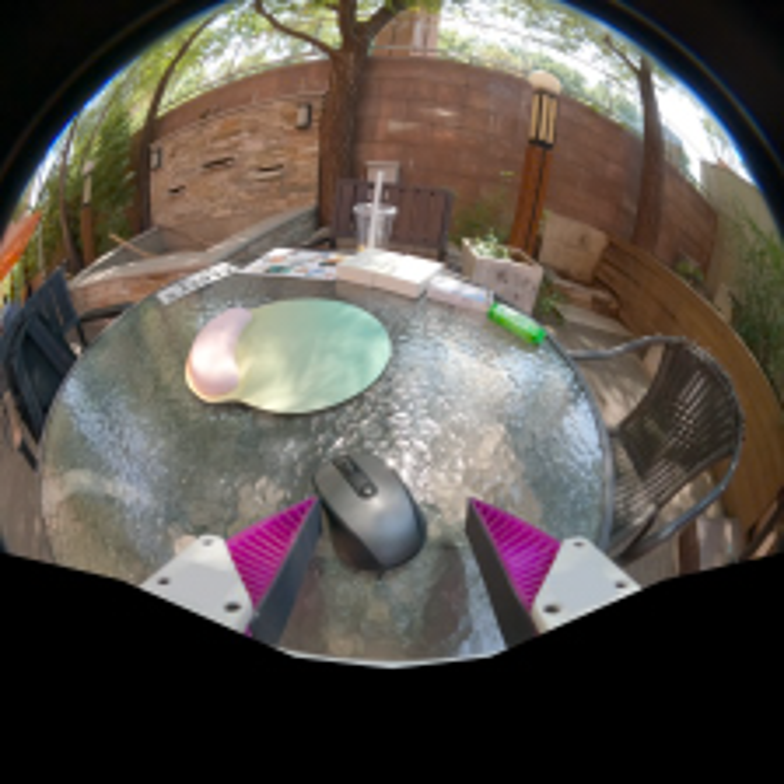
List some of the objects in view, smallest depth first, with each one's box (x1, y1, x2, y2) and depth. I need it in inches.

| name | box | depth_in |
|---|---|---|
| gray computer mouse | [315, 452, 427, 570] | 6.9 |
| green mouse pad | [186, 298, 392, 413] | 13.0 |
| green bottle | [486, 301, 546, 346] | 16.8 |
| white box | [336, 252, 444, 298] | 18.6 |
| clear plastic cup | [354, 203, 396, 252] | 21.1 |
| brown wooden chair | [304, 178, 455, 262] | 44.3 |
| white planter box | [462, 238, 542, 315] | 62.3 |

